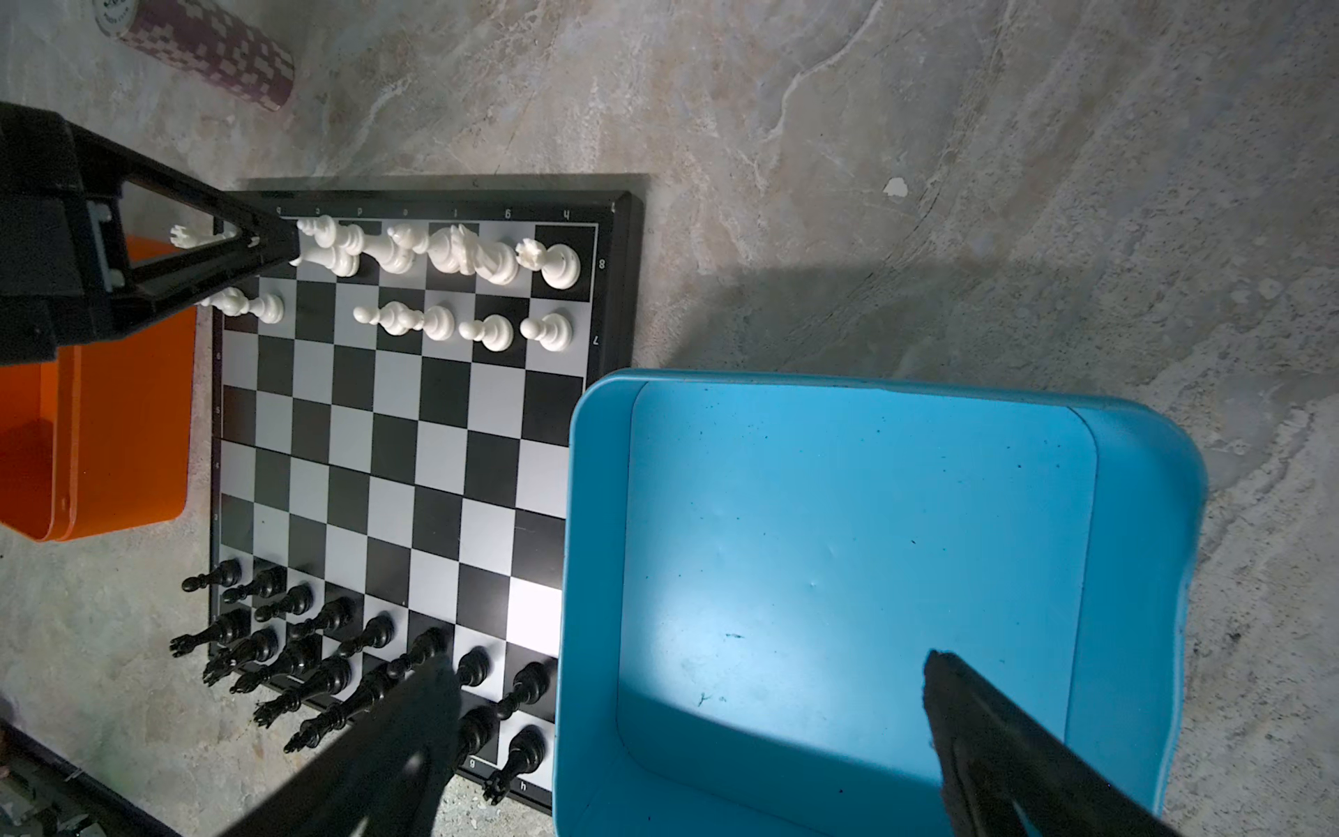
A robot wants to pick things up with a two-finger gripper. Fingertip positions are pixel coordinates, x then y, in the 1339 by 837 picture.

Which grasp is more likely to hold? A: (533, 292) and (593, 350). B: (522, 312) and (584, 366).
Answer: B

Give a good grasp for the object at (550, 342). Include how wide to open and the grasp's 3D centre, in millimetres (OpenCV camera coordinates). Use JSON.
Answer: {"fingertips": [[517, 329], [588, 339]], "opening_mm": 37, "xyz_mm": [-61, -33, 211]}

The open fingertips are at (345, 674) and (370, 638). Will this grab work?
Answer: No

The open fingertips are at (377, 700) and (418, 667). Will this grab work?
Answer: No

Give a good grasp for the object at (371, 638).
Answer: [[339, 606], [414, 658]]

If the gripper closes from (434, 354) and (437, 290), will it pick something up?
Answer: Yes

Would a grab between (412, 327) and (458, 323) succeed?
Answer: Yes

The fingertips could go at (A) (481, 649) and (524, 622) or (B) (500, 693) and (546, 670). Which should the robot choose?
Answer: B

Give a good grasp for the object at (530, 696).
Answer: [[527, 657], [531, 724]]

